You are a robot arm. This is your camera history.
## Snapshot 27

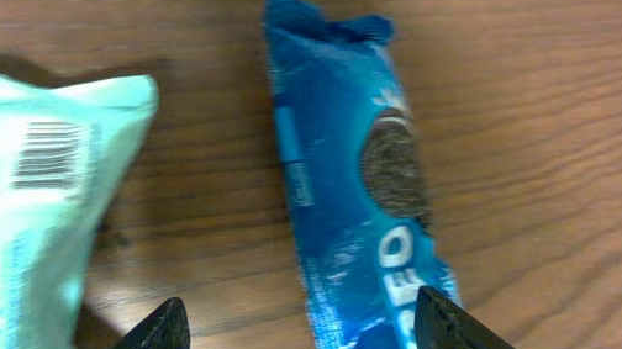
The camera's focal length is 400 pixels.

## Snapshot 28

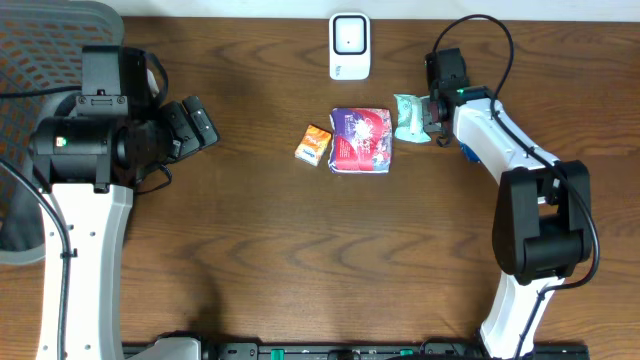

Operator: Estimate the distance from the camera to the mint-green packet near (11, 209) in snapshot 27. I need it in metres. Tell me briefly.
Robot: Looks like 0.092m.
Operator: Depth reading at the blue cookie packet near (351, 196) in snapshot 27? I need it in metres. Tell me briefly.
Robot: I'd estimate 0.128m.
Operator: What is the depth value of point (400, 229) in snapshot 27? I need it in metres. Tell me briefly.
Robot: 0.131m.
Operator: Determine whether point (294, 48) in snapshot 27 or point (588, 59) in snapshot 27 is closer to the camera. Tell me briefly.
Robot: Pretty sure it's point (294, 48) in snapshot 27.
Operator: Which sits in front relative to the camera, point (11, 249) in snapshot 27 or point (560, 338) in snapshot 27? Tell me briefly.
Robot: Point (11, 249) in snapshot 27 is nearer.
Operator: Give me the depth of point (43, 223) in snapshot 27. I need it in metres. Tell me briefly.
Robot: It's 0.095m away.
